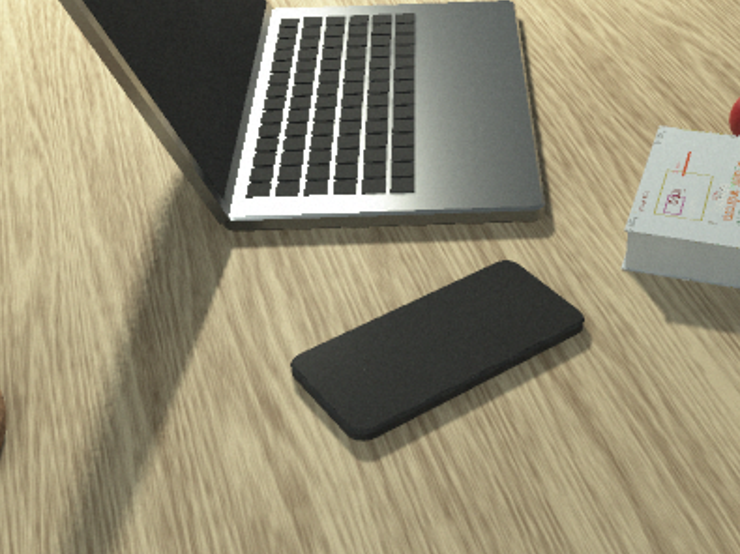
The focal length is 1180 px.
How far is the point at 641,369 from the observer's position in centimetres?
64.5

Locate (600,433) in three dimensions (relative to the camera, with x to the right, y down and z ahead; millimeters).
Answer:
(120, 81, 609)

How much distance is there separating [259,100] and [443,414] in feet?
1.148

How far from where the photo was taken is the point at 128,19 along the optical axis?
2.407 ft

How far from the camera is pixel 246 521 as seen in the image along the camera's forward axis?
0.578 m

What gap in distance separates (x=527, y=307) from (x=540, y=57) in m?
0.323

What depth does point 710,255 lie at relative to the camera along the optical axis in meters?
0.690

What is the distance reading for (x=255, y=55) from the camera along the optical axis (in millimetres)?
926

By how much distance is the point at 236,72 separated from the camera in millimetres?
873

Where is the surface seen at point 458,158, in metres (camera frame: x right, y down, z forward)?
(0.060, -0.081, 0.806)

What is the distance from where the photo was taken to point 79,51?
3.256ft

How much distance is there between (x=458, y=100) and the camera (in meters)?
0.868

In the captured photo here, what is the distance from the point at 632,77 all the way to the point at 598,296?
0.887 feet

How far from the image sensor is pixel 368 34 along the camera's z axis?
0.959 meters

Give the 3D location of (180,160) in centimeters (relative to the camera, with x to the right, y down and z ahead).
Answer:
(-11.7, -7.2, 74.0)
